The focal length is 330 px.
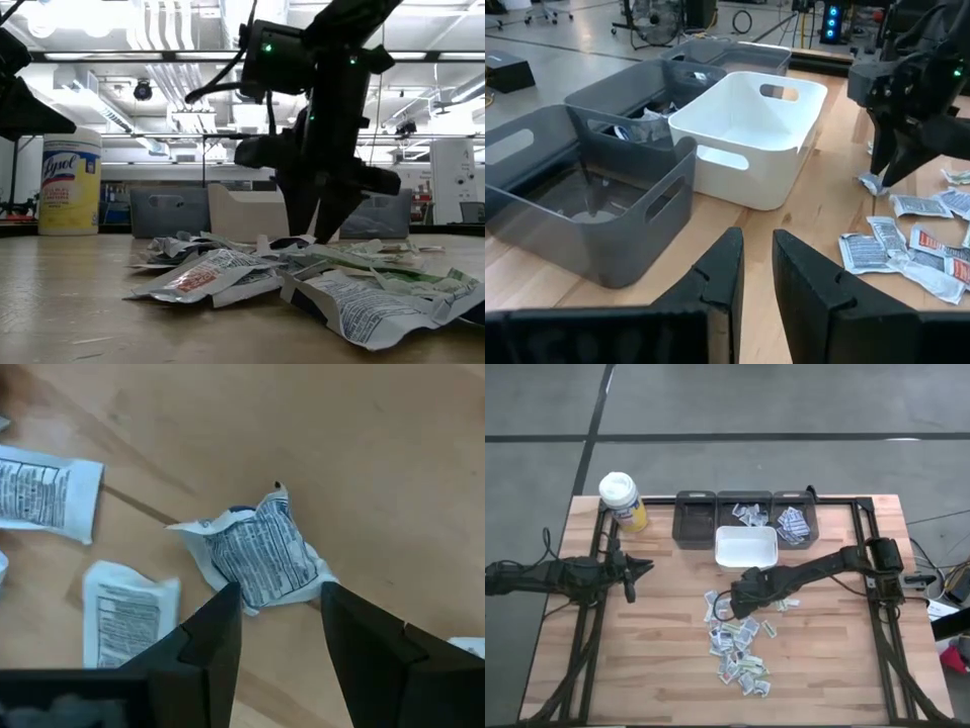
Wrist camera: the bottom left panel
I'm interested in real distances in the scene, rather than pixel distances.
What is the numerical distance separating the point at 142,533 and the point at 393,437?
0.302 feet

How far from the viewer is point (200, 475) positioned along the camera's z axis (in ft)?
0.37

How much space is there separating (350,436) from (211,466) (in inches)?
1.87

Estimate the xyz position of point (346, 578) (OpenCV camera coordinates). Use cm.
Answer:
(3.7, 1.2, 11.4)

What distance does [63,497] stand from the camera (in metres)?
0.12

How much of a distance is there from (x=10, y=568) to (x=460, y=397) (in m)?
0.17

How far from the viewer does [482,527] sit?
108 mm

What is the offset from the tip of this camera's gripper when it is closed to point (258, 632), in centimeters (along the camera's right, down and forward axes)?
(-0.9, 1.3, 1.2)

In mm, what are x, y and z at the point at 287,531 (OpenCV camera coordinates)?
(14, -5, 104)

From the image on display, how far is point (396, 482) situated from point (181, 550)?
0.255ft

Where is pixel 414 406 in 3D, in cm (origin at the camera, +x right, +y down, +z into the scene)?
(5.6, -4.6, 10.4)

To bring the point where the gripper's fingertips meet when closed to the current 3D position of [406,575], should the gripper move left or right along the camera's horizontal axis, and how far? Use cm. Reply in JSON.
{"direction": "right", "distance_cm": 4.3}

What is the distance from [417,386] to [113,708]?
0.393 ft

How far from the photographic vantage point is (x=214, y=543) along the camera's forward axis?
0.11 m

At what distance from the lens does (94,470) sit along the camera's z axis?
115mm

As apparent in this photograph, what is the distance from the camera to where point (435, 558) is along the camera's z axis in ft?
0.36

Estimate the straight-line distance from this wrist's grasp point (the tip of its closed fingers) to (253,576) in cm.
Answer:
1.4

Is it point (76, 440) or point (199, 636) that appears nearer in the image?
point (199, 636)

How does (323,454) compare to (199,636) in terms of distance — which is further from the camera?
(323,454)

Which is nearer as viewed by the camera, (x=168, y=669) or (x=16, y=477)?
(x=168, y=669)

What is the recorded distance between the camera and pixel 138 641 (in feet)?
0.39

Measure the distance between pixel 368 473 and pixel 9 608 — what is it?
0.457ft

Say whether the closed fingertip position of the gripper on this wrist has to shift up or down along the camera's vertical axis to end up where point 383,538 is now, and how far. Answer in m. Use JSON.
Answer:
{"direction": "up", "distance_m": 0.021}

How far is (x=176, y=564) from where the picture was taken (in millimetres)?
119

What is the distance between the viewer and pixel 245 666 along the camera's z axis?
0.12 meters
